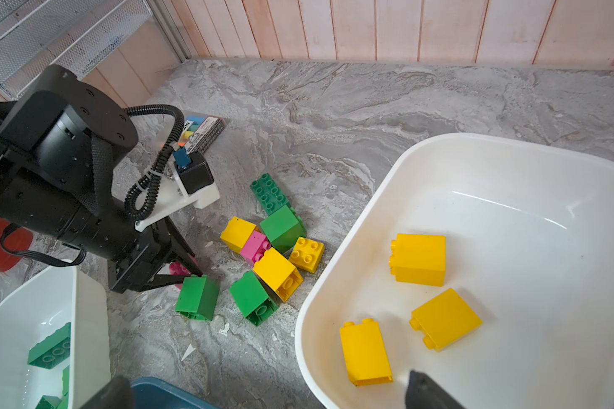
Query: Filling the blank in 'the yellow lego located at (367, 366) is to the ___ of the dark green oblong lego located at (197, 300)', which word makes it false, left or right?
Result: Left
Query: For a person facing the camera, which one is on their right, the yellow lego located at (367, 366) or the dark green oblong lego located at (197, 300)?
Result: The dark green oblong lego
